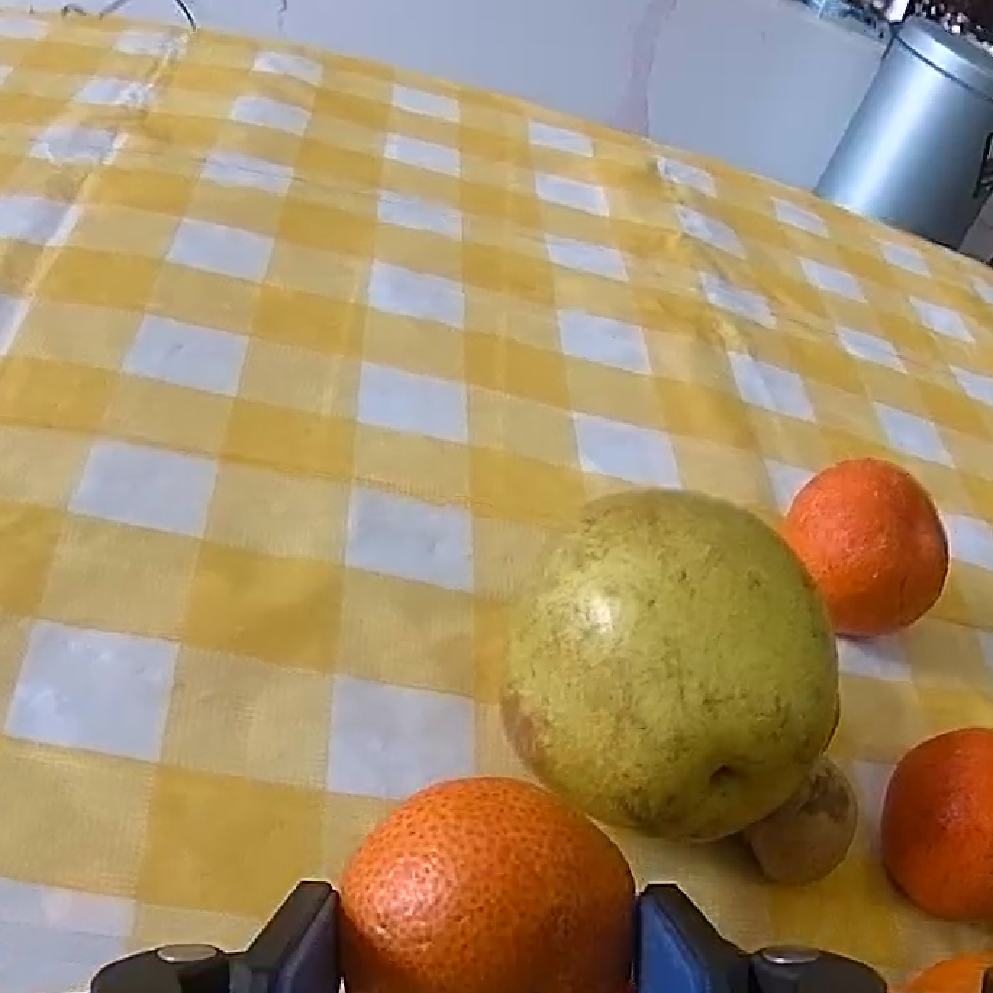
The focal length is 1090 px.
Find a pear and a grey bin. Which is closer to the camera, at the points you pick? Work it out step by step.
Pear: at (674, 661), depth: about 18.2 cm
Grey bin: at (940, 119), depth: about 135.9 cm
Comparison: 18.2 < 135.9
Answer: pear
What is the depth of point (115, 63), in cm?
38.3
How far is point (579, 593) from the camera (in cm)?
19.0
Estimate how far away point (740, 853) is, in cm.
22.5
